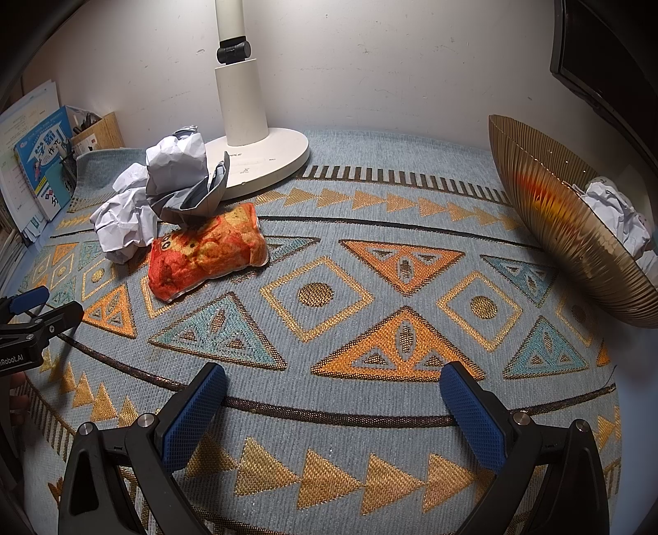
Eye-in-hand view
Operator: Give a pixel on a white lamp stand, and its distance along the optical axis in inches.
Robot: <243, 99>, 8 inches
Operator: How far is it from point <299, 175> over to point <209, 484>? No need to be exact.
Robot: roughly 9 inches
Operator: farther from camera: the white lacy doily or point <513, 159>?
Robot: I'd need a view that shows the white lacy doily, and this one doesn't.
